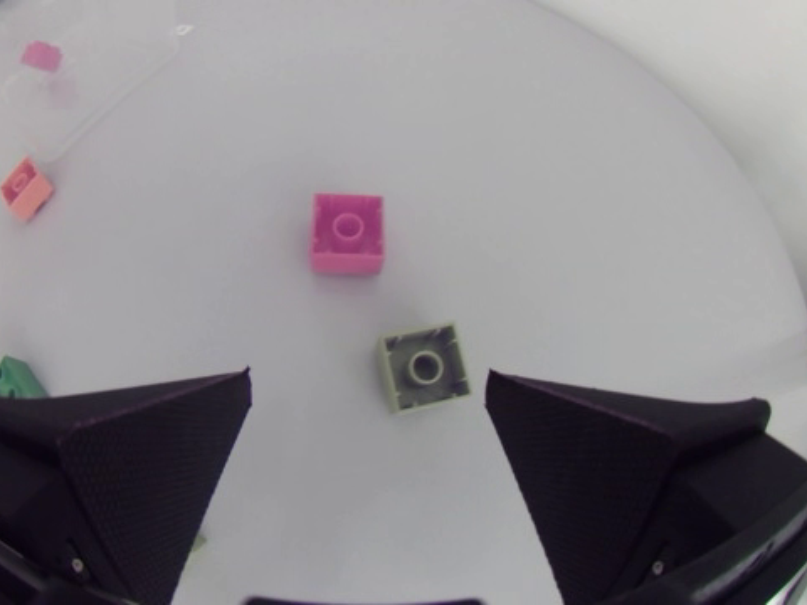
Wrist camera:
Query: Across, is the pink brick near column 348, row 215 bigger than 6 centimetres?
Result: no
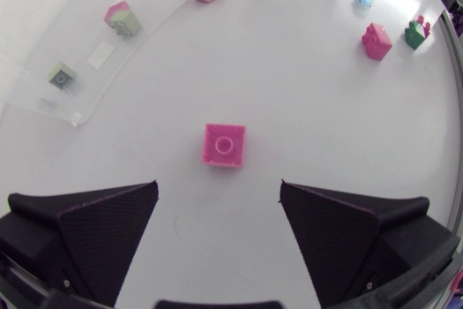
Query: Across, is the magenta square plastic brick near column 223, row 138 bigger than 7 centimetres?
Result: no
